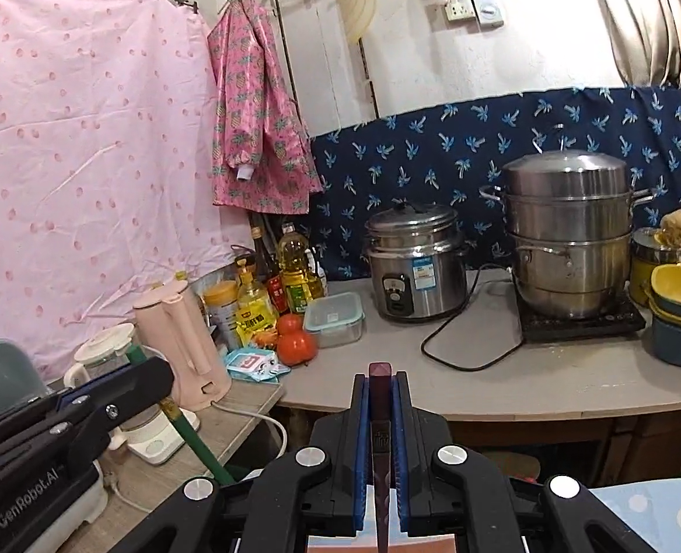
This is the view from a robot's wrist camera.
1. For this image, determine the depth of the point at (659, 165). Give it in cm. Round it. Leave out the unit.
64
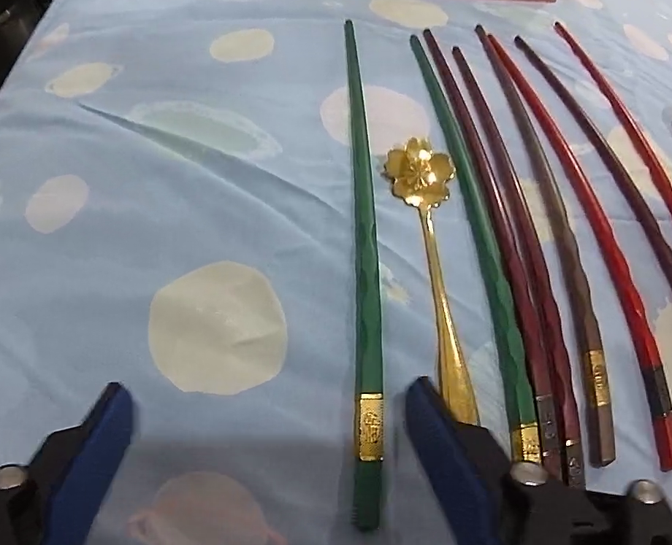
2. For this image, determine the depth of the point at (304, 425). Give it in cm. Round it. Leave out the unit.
13
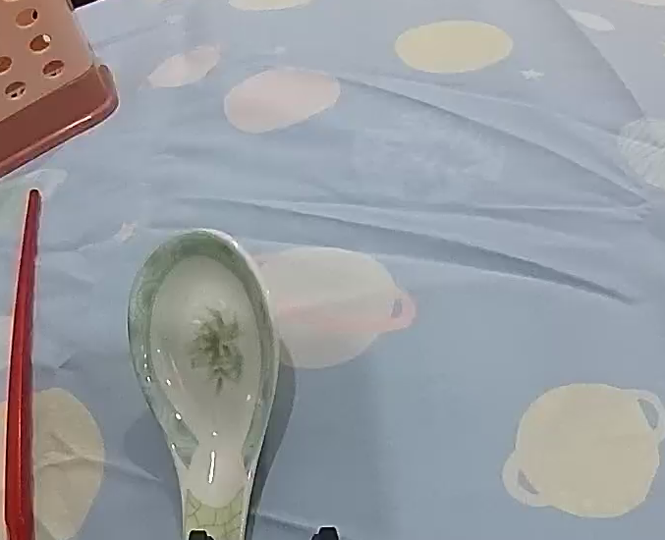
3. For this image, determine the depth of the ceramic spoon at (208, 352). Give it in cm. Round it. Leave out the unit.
14
